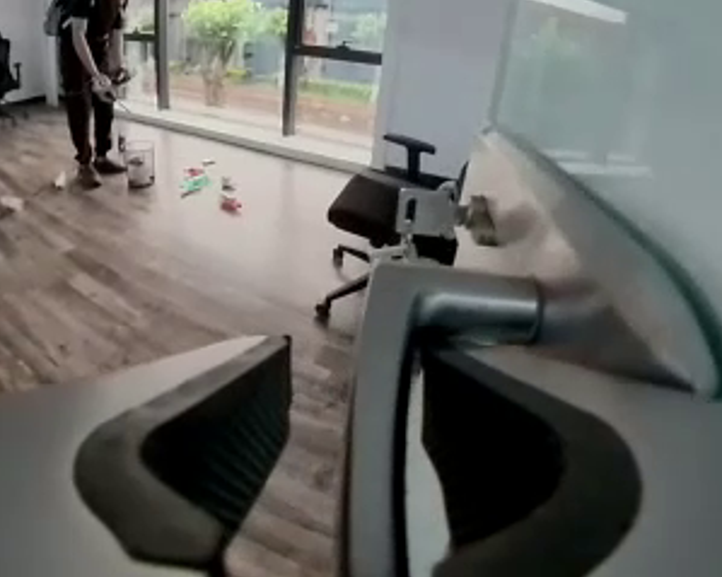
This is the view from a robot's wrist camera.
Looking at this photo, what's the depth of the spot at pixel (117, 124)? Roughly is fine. ~3.1 m
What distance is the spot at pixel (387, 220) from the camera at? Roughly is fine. ~1.3 m
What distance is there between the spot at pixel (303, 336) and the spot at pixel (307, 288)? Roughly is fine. ~0.3 m
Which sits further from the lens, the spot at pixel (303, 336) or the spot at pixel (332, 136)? the spot at pixel (332, 136)
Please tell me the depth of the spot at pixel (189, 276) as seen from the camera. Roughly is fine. ~1.6 m
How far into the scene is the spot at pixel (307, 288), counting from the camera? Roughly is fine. ~1.7 m
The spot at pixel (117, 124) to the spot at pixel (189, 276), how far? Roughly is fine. ~2.8 m
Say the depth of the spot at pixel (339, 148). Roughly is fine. ~3.0 m
